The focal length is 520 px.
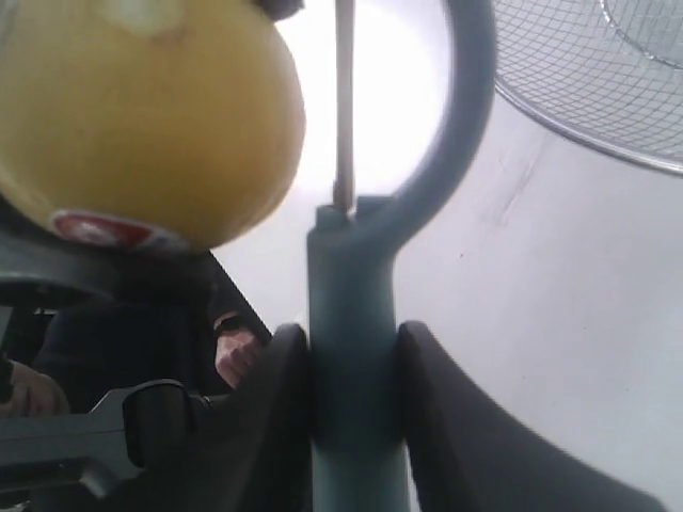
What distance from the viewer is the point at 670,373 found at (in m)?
0.250

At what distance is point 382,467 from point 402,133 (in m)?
0.375

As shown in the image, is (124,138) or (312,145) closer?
(124,138)

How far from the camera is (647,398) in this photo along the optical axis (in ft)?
0.844

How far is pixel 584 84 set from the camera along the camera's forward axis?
30.2 centimetres

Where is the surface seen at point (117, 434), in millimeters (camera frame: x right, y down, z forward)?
(-185, 168, 441)

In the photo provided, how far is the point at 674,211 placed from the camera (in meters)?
0.257

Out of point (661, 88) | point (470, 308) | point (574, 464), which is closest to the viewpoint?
point (574, 464)

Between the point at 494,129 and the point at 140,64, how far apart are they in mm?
316

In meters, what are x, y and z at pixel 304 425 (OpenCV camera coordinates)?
(-0.007, 0.037, 0.101)

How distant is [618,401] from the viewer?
0.268m

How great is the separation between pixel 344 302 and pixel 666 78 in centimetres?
25.0

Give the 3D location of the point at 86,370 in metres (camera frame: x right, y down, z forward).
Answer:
(-0.458, 0.250, 0.959)

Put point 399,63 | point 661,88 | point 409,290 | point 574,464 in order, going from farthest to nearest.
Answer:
point 399,63
point 409,290
point 661,88
point 574,464

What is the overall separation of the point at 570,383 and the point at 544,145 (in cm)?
14.1

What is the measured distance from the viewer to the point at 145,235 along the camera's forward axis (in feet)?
0.298

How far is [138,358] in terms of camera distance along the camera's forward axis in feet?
3.186

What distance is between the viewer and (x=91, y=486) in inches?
16.76

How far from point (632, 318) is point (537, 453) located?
0.236 meters

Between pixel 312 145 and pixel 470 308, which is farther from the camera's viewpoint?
pixel 312 145

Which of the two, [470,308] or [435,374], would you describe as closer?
[435,374]

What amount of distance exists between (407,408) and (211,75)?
0.066m

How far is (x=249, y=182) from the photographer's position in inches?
3.67
